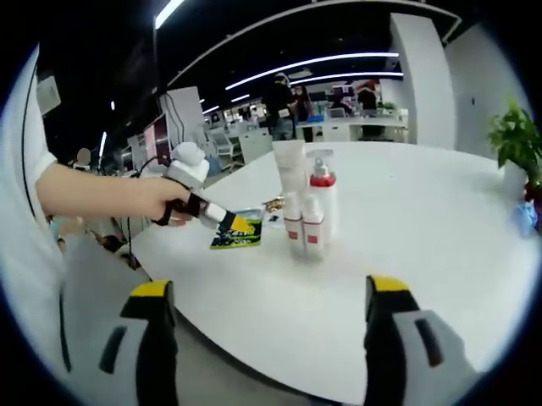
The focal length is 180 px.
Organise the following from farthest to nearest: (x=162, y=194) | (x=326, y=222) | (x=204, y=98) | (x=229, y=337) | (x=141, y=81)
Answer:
(x=204, y=98) → (x=141, y=81) → (x=326, y=222) → (x=162, y=194) → (x=229, y=337)

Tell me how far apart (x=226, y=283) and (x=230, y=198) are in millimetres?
352

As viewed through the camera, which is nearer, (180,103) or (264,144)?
(264,144)

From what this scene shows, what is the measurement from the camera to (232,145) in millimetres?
3233

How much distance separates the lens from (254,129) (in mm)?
3056

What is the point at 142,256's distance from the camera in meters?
0.378

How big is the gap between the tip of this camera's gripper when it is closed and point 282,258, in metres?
0.181

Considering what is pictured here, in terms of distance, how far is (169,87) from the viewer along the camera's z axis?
3443mm

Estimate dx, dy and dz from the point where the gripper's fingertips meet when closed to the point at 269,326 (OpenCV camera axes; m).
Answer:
(-0.011, 0.108, 0.063)

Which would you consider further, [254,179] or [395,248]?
[254,179]

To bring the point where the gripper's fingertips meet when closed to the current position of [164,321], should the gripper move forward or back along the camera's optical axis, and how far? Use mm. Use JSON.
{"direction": "back", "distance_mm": 67}

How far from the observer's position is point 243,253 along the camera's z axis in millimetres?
335

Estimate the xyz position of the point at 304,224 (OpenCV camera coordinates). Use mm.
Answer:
(50, 33, 252)

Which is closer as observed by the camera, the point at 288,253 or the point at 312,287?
the point at 312,287

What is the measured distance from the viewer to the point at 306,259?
28.7cm

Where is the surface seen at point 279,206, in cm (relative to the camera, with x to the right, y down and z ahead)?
(2.7, 1.3, 46.4)

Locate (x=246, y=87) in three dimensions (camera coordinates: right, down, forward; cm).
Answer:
(-63.2, -319.7, 419.2)

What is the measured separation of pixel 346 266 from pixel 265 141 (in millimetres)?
2792

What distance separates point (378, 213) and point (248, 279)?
1.001 feet

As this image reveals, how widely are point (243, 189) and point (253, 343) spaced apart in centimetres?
52.6

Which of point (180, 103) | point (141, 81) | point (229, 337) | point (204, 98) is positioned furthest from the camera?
point (204, 98)

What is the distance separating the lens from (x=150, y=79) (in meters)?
0.377

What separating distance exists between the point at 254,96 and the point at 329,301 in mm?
5116

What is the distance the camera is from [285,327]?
0.608ft

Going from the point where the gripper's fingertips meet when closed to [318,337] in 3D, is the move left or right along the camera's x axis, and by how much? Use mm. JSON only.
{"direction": "right", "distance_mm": 47}

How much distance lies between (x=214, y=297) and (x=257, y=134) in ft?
9.440

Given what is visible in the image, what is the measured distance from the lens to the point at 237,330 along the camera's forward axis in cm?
19.1
